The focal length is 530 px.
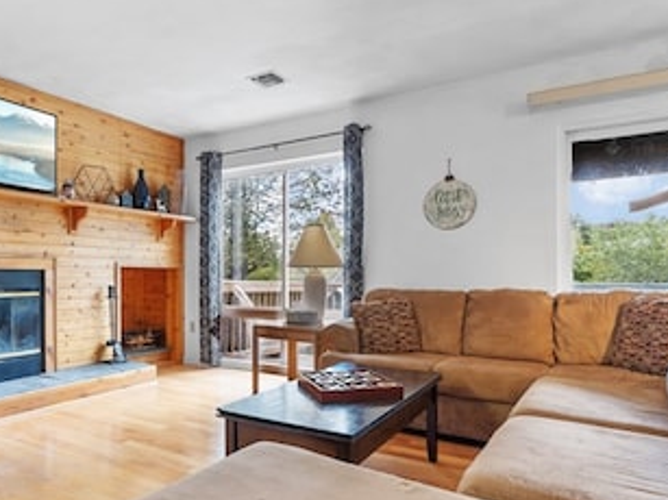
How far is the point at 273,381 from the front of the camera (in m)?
4.50

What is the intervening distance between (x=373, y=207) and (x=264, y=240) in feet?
4.37

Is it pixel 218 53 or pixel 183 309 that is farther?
pixel 183 309

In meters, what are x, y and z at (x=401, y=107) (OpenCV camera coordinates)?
(0.50, -1.13, 4.49)

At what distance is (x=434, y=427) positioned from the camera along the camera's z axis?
2703mm

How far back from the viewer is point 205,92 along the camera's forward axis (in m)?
4.23

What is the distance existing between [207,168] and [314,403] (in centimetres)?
368

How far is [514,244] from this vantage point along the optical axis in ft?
13.3

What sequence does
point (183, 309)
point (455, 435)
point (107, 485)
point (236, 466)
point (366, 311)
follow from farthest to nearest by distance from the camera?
point (183, 309), point (366, 311), point (455, 435), point (107, 485), point (236, 466)

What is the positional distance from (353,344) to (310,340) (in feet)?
1.00

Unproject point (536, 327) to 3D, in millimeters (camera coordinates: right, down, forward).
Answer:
(1198, 493, 3371)

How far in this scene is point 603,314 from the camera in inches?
130

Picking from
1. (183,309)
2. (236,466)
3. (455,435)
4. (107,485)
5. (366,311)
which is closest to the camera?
(236,466)

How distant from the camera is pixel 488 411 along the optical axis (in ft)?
9.68

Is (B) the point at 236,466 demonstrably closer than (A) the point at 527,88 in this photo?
Yes

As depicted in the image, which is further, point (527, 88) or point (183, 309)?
point (183, 309)

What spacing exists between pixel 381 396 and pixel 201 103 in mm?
3227

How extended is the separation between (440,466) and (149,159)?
3.99 metres

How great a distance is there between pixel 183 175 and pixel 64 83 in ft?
5.80

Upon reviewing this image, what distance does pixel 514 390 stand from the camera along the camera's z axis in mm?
2886

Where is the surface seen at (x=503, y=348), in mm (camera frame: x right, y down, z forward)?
(1012, 631, 3367)

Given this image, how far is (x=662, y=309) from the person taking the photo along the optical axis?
3.07m

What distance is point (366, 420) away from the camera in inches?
74.2
